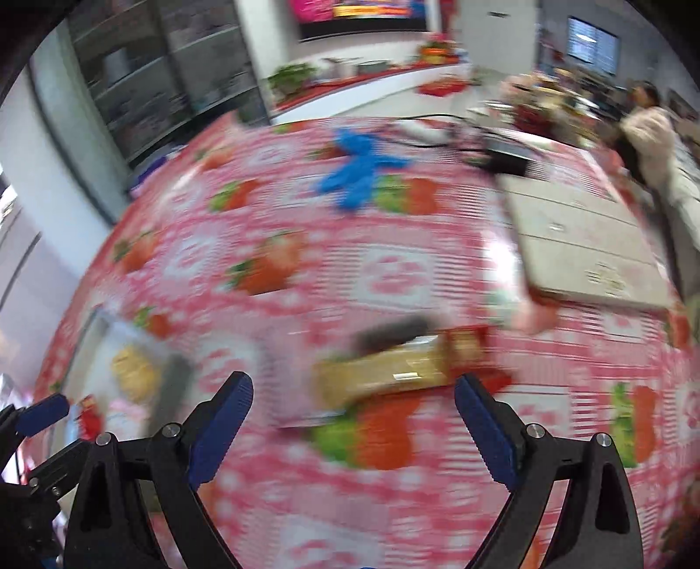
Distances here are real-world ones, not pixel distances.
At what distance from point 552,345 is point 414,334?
0.12 metres

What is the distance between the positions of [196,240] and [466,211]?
33.6cm

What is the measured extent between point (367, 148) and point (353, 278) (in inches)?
7.52

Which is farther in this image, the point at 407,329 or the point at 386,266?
the point at 386,266

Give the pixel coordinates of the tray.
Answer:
(94, 324)

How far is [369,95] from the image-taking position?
1756 millimetres

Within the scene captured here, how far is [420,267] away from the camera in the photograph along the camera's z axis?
235mm

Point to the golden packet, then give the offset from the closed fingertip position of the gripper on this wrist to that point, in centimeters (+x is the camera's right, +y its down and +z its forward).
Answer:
(385,372), offset (2.1, 1.2, 4.6)

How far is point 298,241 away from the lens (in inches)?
10.76

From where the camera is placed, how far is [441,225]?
26.1cm

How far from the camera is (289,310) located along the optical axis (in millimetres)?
230

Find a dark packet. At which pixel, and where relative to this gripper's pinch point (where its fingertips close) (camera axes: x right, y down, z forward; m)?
(394, 333), offset (0.029, -0.012, 0.064)

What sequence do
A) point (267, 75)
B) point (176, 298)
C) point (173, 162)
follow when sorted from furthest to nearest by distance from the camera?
point (267, 75) > point (173, 162) > point (176, 298)

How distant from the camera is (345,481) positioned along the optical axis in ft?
0.50

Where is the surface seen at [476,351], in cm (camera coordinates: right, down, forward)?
(8.1, 3.4, 16.2)

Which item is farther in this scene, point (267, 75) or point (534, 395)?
point (267, 75)

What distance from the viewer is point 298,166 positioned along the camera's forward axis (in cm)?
36.7

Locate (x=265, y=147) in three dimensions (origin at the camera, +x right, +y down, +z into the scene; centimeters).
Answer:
(-16.5, -28.7, 43.3)

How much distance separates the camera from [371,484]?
0.485 ft

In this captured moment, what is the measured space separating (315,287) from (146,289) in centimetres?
23.9
